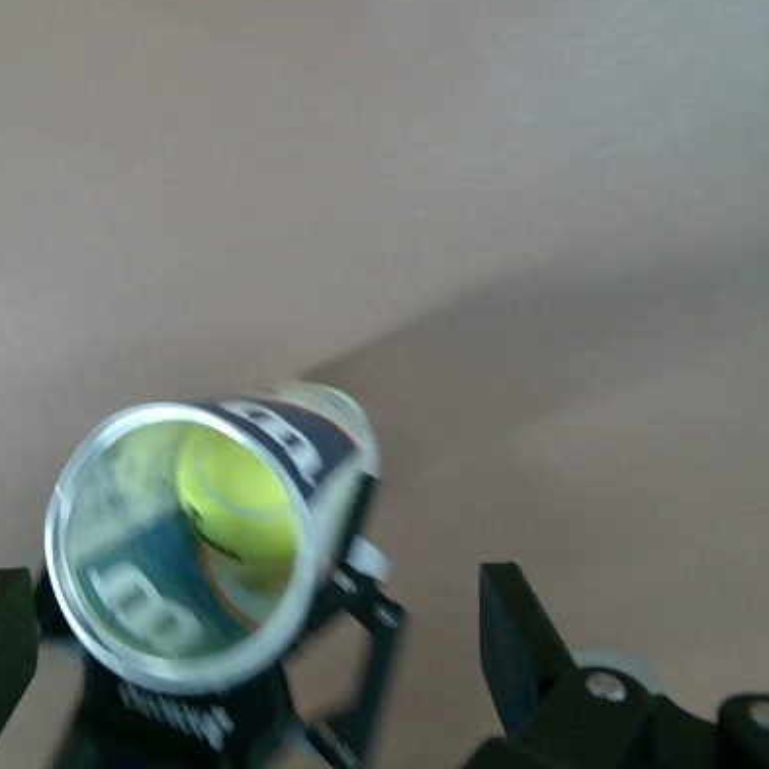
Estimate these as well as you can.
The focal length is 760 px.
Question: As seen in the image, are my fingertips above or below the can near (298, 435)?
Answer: below

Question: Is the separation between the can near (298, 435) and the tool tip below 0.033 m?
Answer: no

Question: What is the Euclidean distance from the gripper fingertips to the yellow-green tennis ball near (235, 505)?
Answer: roughly 8.8 cm

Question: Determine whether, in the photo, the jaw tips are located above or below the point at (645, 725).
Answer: above

